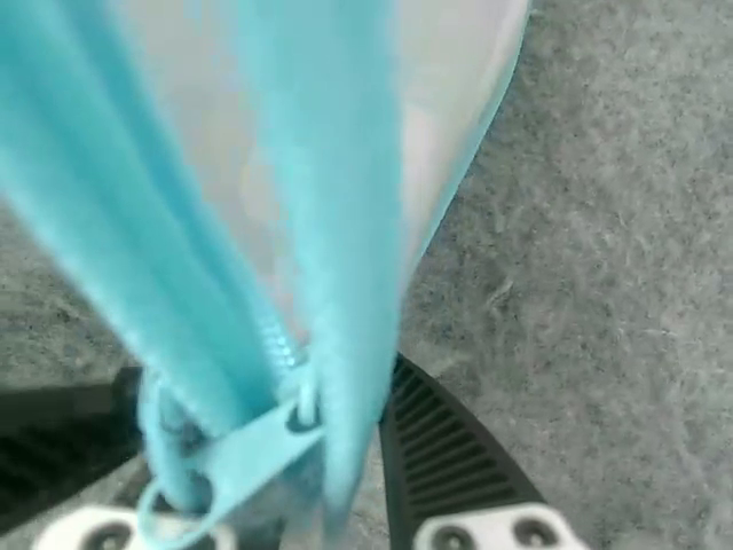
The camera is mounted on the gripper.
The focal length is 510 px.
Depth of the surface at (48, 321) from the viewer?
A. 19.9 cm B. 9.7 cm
A
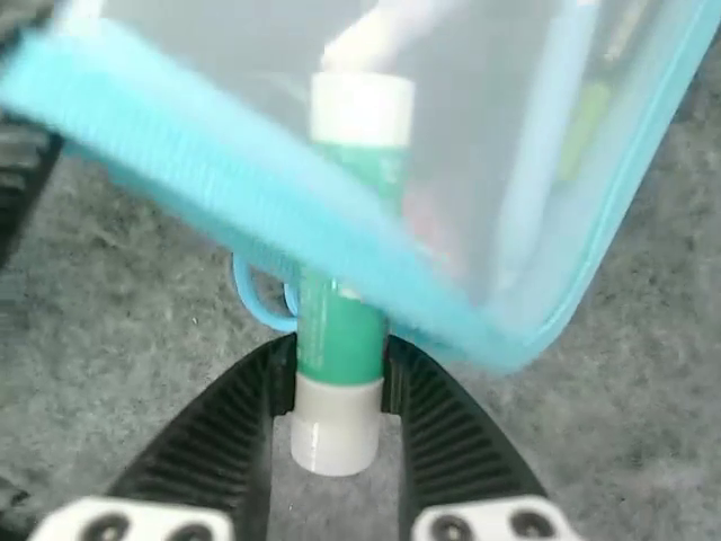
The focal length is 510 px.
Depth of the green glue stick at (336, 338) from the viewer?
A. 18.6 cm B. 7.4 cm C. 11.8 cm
C
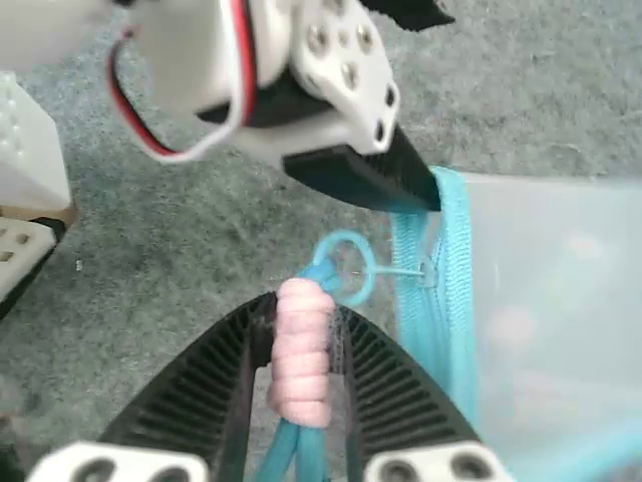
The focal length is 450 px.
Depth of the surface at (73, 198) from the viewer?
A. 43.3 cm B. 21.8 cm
B
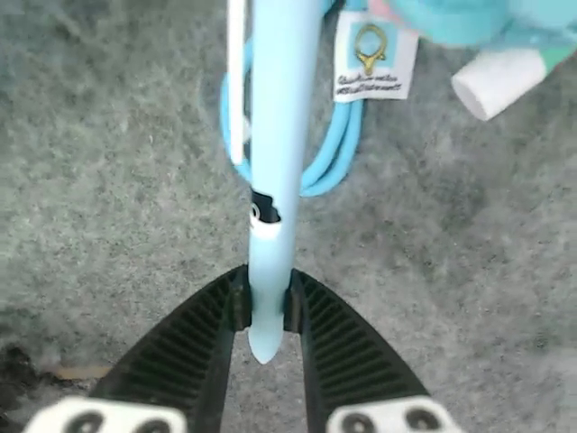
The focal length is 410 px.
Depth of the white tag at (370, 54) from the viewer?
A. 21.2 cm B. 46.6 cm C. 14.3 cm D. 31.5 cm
C
